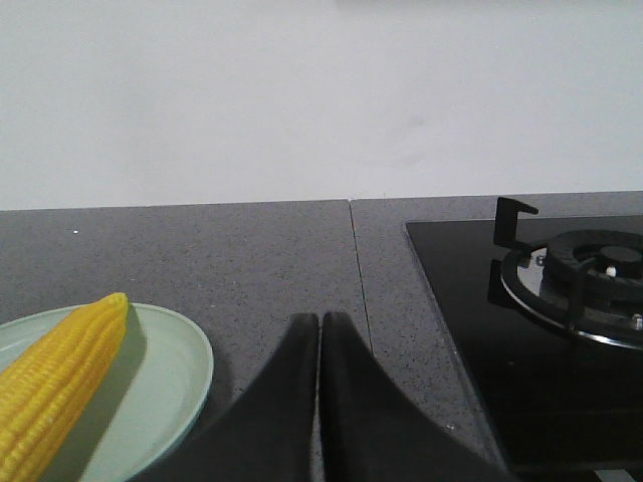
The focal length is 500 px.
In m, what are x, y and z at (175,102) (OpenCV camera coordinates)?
(-0.185, -0.158, 0.638)

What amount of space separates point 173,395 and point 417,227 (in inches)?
13.44

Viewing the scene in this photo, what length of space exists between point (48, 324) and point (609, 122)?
2.162 ft

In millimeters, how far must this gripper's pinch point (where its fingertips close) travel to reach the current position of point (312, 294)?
319

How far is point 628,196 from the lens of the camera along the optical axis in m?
0.650

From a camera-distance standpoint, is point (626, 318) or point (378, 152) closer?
point (626, 318)

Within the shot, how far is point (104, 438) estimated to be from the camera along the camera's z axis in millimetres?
281

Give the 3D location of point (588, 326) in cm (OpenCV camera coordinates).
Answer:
(19.3, 7.3, 36.3)

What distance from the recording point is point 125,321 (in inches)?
13.81

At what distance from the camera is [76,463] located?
0.266 m

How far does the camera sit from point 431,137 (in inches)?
25.47

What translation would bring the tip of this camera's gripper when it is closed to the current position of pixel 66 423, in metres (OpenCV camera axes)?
(-0.133, 0.073, 0.143)

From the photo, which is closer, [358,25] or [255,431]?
[255,431]

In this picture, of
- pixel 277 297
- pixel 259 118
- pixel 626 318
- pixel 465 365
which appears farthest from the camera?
pixel 259 118

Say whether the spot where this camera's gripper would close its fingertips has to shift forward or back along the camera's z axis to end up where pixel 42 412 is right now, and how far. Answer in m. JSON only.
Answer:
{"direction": "forward", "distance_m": 0.132}

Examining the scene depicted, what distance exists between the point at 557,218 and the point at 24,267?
0.586 metres

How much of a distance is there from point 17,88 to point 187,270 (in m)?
0.362

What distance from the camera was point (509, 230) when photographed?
47.9 cm

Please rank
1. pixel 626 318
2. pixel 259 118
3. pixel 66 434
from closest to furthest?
1. pixel 66 434
2. pixel 626 318
3. pixel 259 118

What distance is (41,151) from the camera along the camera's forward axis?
0.664 meters

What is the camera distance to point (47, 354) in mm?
283

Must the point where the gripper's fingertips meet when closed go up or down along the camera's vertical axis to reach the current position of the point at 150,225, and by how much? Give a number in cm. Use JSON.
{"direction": "up", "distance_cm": 3.1}

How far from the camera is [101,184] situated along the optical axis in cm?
67.9

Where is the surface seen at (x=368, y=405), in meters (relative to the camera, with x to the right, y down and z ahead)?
(0.007, 0.028, 0.078)

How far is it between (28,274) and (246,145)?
29.2 cm

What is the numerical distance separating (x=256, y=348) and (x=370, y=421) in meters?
0.305

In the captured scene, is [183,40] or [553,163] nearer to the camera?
[183,40]
